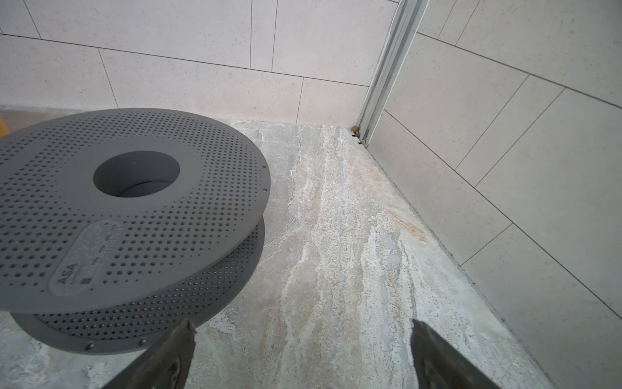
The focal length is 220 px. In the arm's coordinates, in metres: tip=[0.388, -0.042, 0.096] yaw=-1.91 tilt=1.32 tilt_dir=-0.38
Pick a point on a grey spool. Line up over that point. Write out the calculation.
Grey spool: at (147, 220)
Going straight down, the gripper lands at: (276, 386)
Error right in the image ≈ -0.093 m
Error up in the image ≈ 0.064 m
Image right, in the arm's axes = (cos(yaw), sin(yaw)) = (cos(-1.91), sin(-1.91)) = (-0.333, -0.943)
Image up, in the arm's axes = (-sin(yaw), cos(yaw)) = (0.943, -0.333)
Move = error right * image right + error up * image up = -0.093 * (-0.333, -0.943) + 0.064 * (0.943, -0.333) = (0.091, 0.066) m
New position = tip + move = (0.388, -0.042) + (0.091, 0.066) = (0.479, 0.024) m
Length of the move = sqrt(0.091^2 + 0.066^2) = 0.112 m
Lined up already (within 0.02 m)? 0.112 >= 0.02, so no
